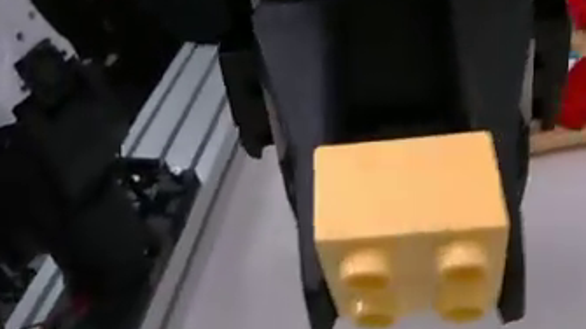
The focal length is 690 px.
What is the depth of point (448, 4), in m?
0.17
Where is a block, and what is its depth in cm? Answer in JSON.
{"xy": [413, 205], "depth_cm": 11.4}
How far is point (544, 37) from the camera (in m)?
0.20
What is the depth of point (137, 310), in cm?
44.6
